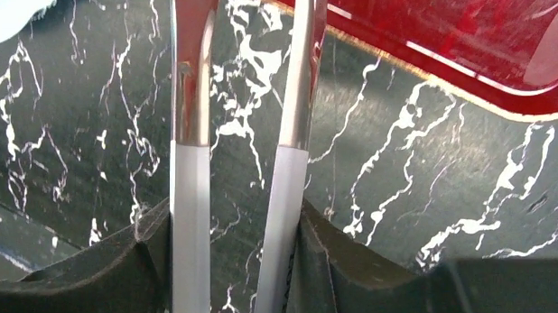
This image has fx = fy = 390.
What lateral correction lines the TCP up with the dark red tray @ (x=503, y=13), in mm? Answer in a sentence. The TCP must translate sideways to align with the dark red tray @ (x=503, y=13), by 130 millimetres to the right.
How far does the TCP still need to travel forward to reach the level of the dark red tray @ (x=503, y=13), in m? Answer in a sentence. The gripper's remaining advance to be level with the dark red tray @ (x=503, y=13) is 0.091 metres.
